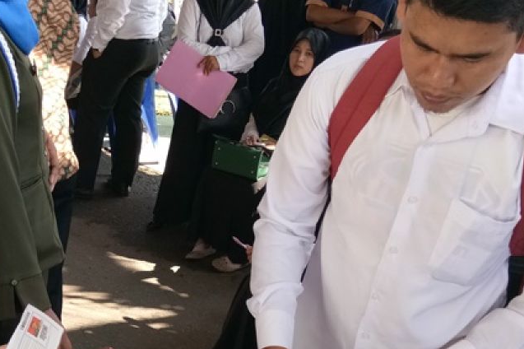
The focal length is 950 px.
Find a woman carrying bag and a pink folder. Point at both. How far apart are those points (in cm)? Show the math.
Woman carrying bag: pixel (224, 51), depth: about 451.0 cm
Pink folder: pixel (194, 80), depth: about 443.6 cm
Difference in the image plane: about 21.0 cm
Depth difference = 451.0 - 443.6 = 7.4 cm
Straight-line distance = sqrt(difference in the image plane^2 + depth difference^2) = sqrt(21.0^2 + 7.4^2) = 22.3 cm
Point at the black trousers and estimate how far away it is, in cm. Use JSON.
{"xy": [118, 100], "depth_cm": 508.3}
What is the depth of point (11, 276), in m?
2.284
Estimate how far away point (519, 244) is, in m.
1.895
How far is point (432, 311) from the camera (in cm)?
193.8
